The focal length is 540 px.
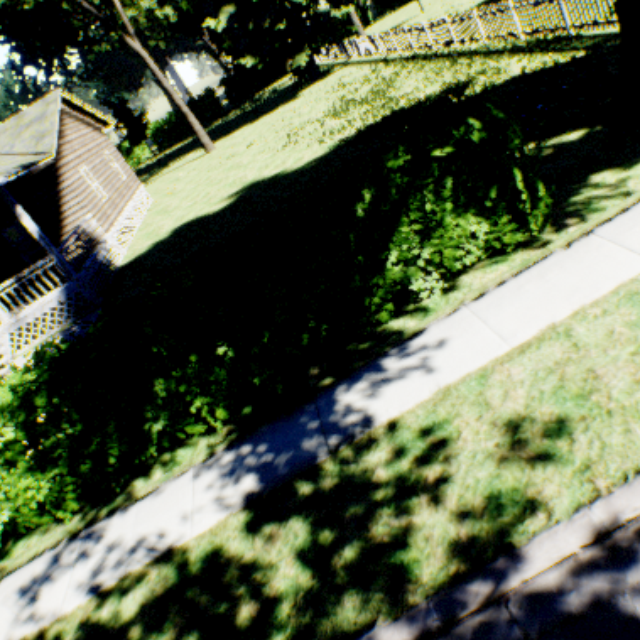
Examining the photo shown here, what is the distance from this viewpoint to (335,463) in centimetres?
580

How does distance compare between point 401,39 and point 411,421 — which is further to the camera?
point 401,39

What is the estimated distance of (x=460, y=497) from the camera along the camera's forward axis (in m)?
4.70

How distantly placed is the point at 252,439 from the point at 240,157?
22.2m

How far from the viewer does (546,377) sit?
521 cm

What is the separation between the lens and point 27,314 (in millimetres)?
16691

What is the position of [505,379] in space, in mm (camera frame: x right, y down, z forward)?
(1859, 563, 5468)

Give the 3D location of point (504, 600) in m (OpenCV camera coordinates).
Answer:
(1.31, 1.96, 4.02)

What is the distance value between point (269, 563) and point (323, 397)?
6.95 ft

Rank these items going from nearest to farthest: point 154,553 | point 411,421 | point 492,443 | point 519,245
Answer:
point 492,443 < point 411,421 < point 154,553 < point 519,245

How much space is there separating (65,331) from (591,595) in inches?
629

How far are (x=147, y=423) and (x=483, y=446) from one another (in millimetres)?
4352

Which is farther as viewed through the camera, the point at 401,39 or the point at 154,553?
the point at 401,39

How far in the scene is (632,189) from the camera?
7053 mm

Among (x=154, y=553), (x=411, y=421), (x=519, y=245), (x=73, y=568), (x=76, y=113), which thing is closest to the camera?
(x=411, y=421)

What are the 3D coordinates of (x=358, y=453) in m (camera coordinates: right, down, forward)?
(0.41, 1.35, 5.73)

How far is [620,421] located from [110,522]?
5.97 meters

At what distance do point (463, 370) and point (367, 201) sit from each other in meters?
2.29

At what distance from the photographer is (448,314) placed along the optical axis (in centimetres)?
683

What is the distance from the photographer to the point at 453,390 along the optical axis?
572cm

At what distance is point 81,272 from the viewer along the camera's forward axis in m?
16.9

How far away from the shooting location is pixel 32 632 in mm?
6214

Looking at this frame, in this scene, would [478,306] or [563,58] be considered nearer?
[478,306]
